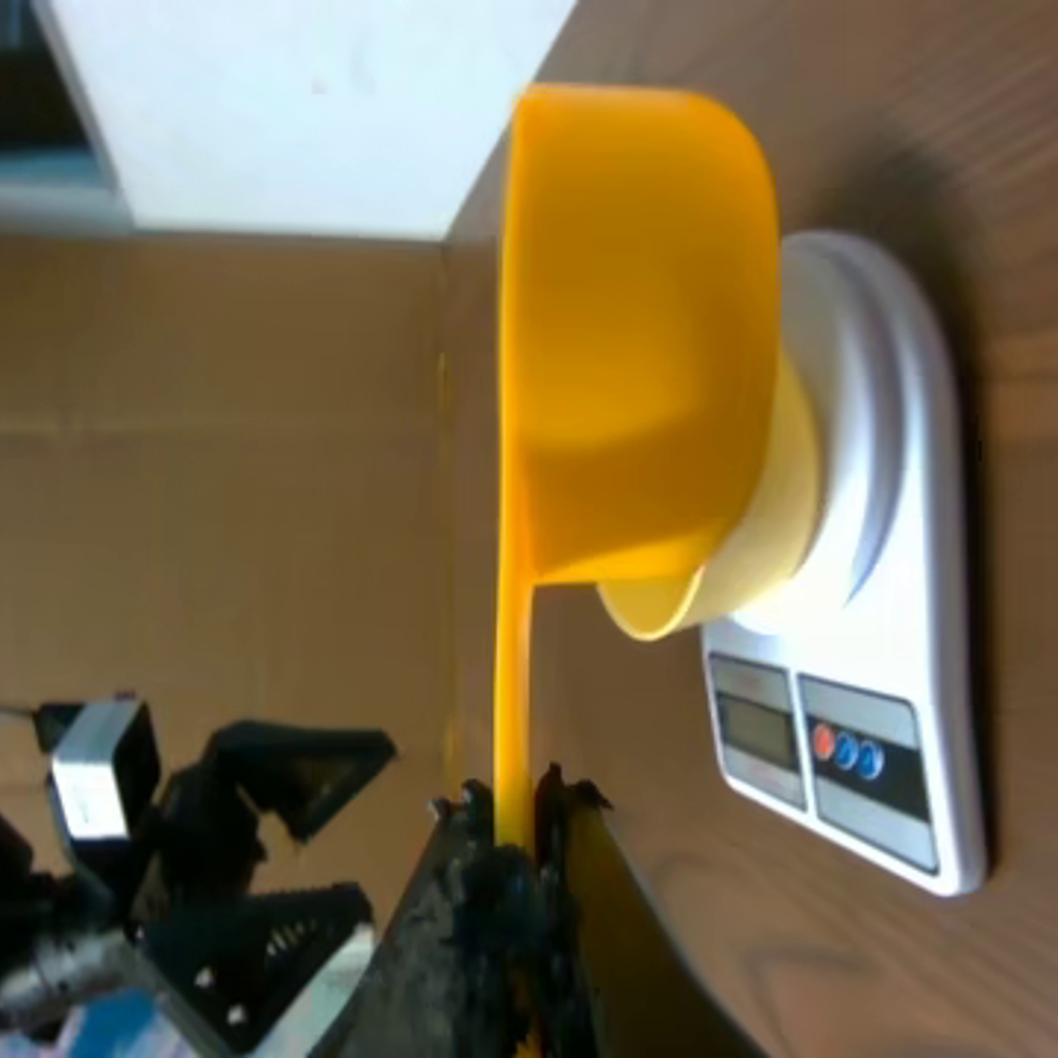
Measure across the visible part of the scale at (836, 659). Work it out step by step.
Actual size ~ 21.6 cm
Edge pixels: (812, 233), (851, 851)
Apparent size = sqrt((851 - 812)**2 + (851 - 233)**2) = 619 px
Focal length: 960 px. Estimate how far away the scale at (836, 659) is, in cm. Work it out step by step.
Depth = focal length * actual size / apparent size = 960 * 21.6 / 619 = 33.5 cm
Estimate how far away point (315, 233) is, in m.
1.103
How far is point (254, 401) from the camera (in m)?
1.080
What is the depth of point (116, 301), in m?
1.051
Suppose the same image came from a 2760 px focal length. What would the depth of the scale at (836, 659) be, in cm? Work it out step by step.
Depth = focal length * actual size / apparent size = 2760 * 21.6 / 619 = 96.3 cm
